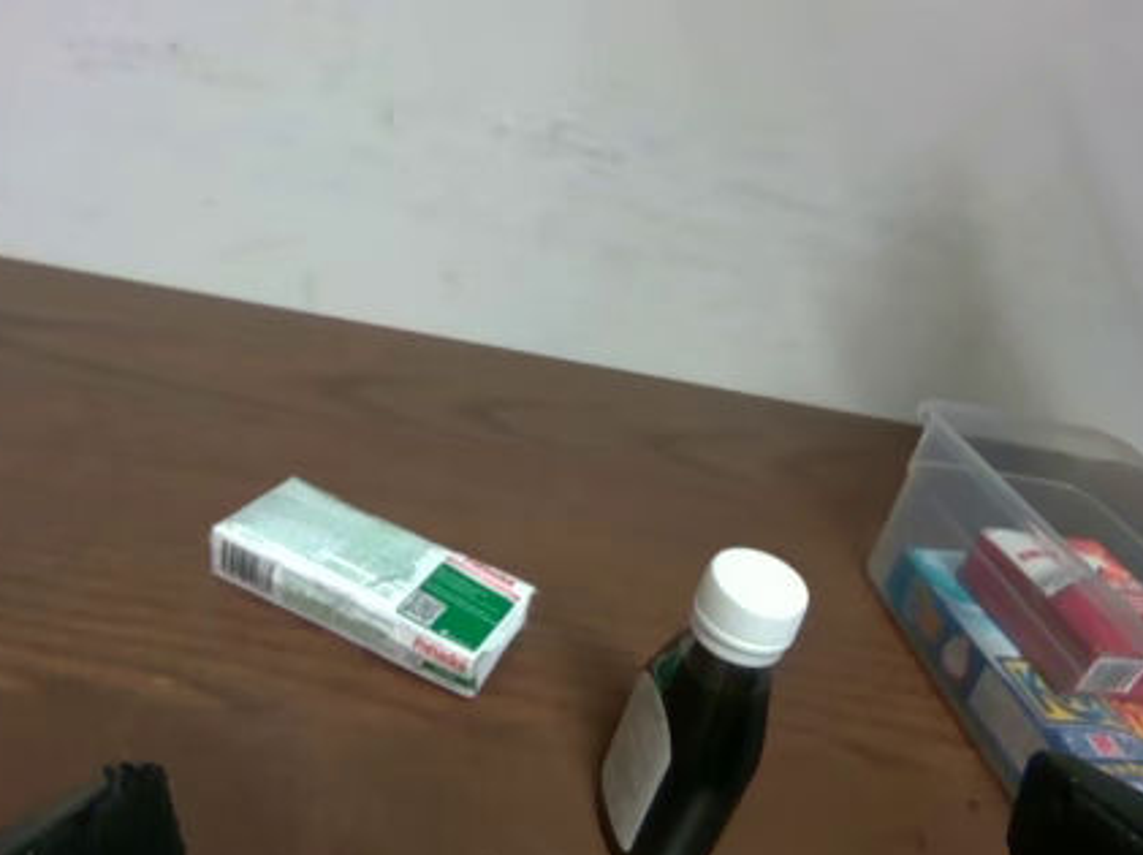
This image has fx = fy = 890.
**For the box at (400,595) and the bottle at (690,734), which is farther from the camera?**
The box

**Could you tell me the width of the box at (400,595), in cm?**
Approximately 4.7 cm

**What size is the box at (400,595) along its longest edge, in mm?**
Approximately 121 mm

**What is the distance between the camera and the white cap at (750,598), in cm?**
Approximately 24.3 cm

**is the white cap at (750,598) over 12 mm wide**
Yes

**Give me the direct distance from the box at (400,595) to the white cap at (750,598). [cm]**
Approximately 14.6 cm

